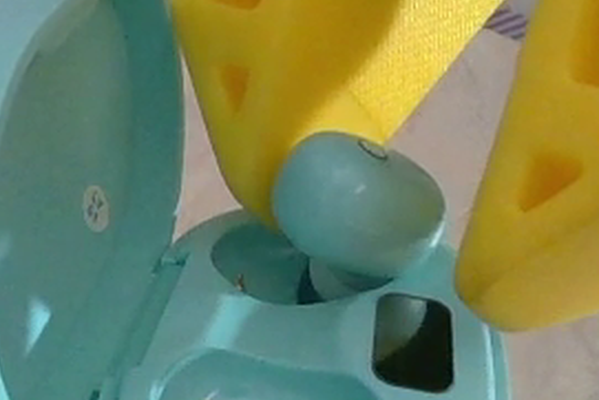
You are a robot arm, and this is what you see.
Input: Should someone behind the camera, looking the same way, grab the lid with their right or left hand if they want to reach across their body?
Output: right
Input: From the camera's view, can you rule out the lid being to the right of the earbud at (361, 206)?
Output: yes
